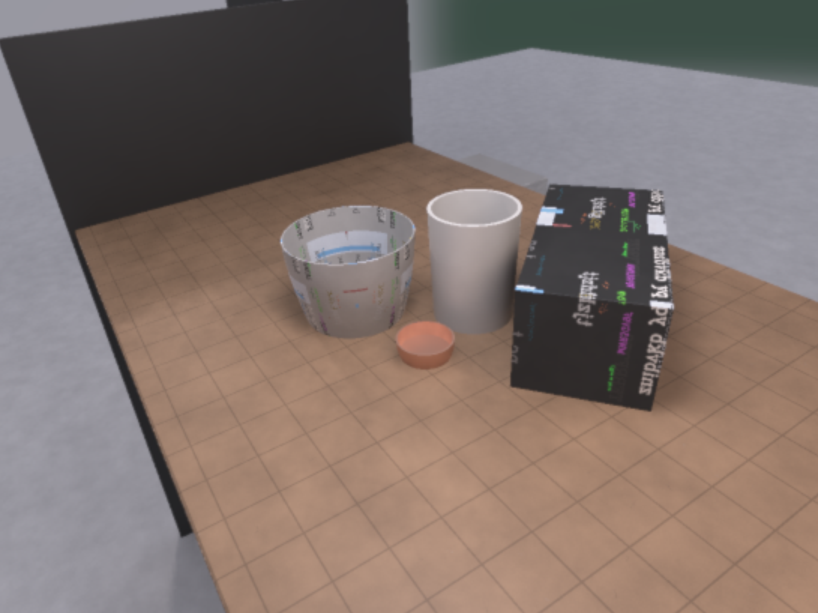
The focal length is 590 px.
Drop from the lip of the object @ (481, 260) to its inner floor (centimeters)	12.9cm
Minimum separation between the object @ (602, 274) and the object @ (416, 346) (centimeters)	6.2cm
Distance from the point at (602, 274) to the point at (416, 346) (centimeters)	20.2cm
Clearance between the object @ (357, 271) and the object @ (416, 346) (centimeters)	2.5cm
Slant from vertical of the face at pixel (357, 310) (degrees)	10°
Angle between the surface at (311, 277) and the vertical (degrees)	5°
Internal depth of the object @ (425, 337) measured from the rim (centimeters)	1.5cm
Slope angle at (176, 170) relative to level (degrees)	90°
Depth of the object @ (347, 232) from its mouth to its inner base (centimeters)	9.9cm
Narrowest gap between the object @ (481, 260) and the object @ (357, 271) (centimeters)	1.5cm
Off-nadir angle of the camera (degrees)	57°
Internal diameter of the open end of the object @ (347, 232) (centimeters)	14.6cm
